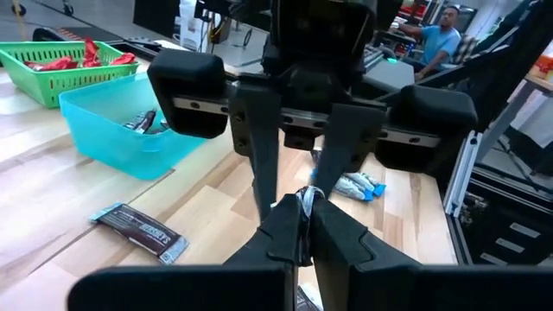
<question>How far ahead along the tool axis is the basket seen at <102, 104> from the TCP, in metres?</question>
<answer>0.258 metres along the approach axis.</answer>
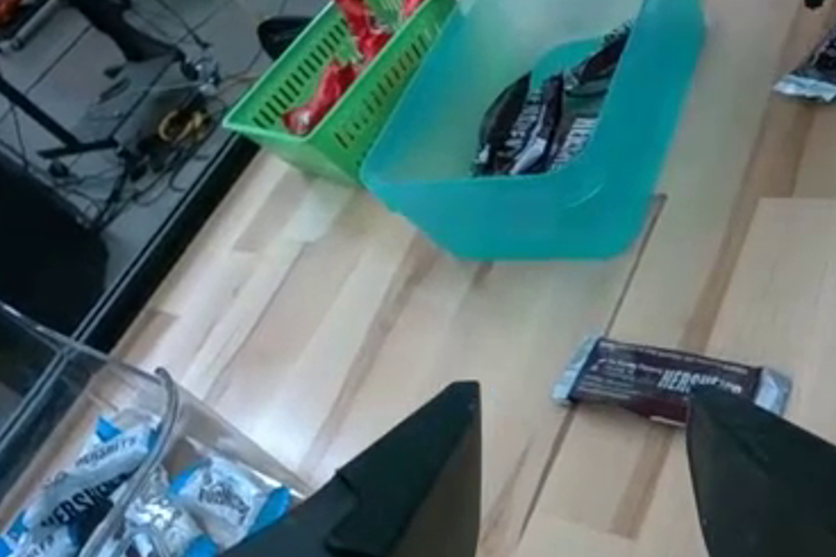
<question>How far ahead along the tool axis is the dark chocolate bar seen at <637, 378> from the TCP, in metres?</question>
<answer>0.156 metres along the approach axis.</answer>
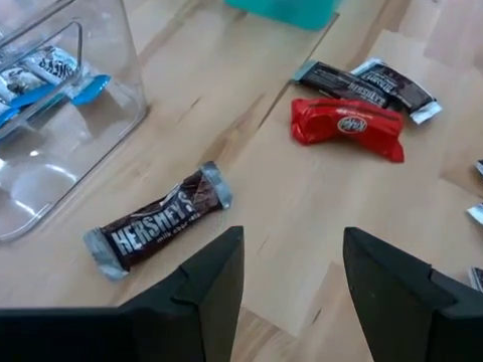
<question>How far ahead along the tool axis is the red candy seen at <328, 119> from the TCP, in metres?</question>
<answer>0.132 metres along the approach axis.</answer>
